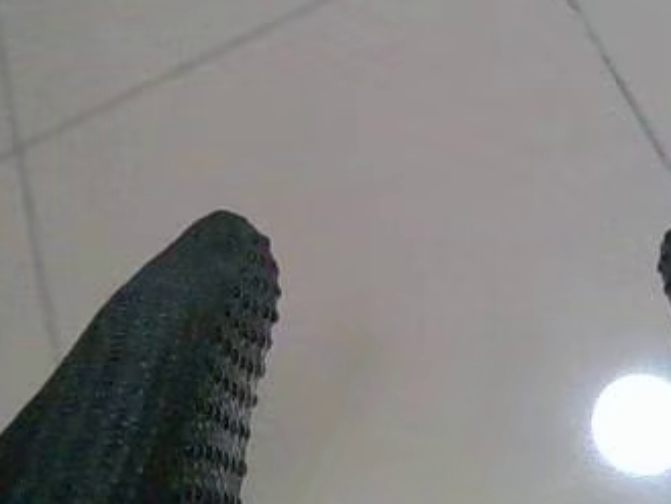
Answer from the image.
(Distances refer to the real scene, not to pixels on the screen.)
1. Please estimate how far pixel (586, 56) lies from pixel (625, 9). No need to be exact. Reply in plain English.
A string stretched from pixel (586, 56) to pixel (625, 9) would measure 5cm.
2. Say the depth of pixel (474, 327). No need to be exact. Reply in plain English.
The camera depth at pixel (474, 327) is 56cm.
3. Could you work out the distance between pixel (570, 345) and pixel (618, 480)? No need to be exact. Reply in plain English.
distance from pixel (570, 345) to pixel (618, 480) is roughly 9cm
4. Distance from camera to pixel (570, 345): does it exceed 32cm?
yes
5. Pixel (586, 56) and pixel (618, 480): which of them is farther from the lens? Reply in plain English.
Looking at pixel (586, 56) and pixel (618, 480), the one further back is pixel (586, 56).
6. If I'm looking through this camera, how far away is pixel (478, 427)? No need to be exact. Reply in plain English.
As far as I can tell, pixel (478, 427) is 54cm from the camera.
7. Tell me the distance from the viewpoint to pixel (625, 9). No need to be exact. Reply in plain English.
Pixel (625, 9) is at a depth of 59cm.
